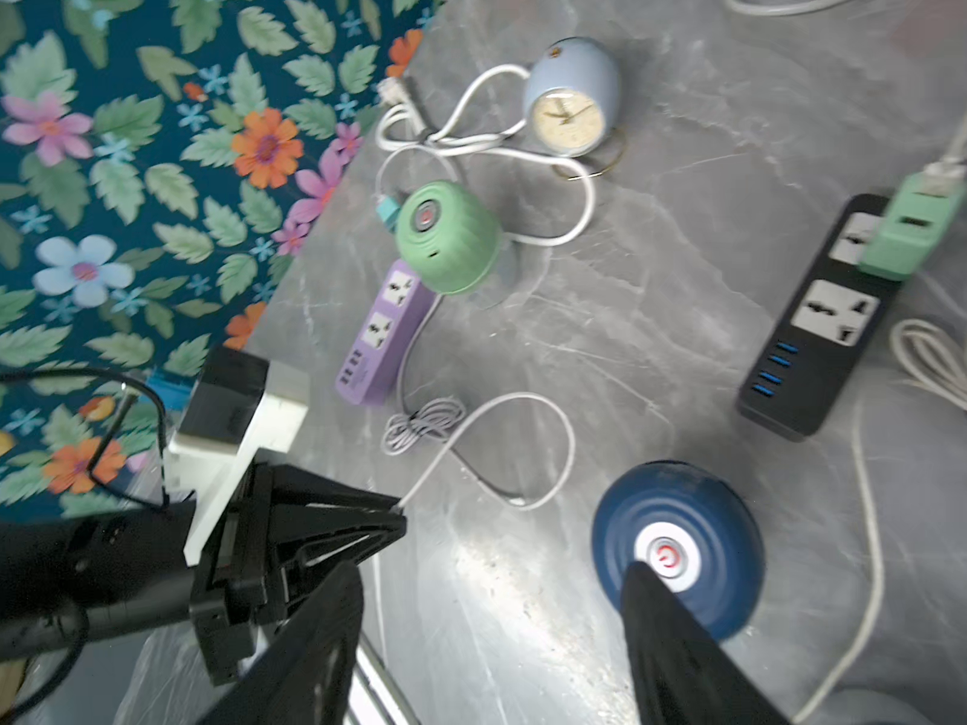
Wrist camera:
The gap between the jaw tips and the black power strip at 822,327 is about 0.289 meters.
